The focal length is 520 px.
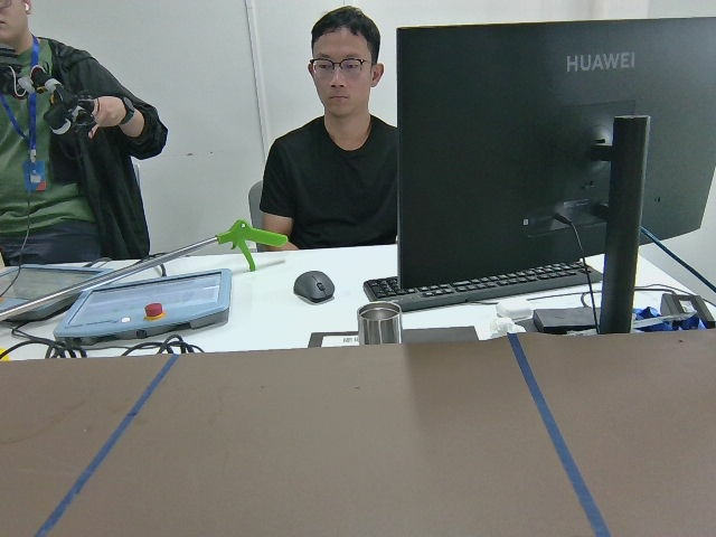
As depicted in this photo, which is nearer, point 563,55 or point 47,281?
point 563,55

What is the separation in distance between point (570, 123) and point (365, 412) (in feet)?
1.46

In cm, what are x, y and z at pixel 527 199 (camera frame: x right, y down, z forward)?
(22.0, -8.8, 67.7)

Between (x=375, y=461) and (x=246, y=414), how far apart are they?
0.474 ft

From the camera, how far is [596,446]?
1.392 feet

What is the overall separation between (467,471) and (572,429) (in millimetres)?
108

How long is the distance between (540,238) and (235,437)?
475mm

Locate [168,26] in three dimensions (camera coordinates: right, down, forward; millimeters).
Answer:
(-852, -1073, 2304)

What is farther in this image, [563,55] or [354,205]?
[354,205]

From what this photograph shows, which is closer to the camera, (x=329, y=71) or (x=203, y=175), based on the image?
(x=329, y=71)

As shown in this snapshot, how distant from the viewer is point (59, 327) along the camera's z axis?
0.89 meters

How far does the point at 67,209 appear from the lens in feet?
5.13

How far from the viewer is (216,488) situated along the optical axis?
412mm

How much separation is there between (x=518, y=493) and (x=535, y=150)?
42.7 centimetres

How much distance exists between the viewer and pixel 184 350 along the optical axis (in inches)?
28.44

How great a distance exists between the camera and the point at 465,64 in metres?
0.59

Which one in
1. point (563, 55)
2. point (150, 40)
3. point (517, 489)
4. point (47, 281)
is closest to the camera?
point (517, 489)

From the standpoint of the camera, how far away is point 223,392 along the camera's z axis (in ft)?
1.77

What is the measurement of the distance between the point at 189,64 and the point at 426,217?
2101mm

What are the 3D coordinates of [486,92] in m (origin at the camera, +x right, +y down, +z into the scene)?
(0.148, -0.204, 0.605)

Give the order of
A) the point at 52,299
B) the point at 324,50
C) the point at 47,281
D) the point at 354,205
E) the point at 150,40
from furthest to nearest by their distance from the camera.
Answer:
the point at 150,40 → the point at 354,205 → the point at 324,50 → the point at 47,281 → the point at 52,299

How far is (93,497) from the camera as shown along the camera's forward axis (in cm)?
41.1

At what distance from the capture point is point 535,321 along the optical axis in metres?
0.82
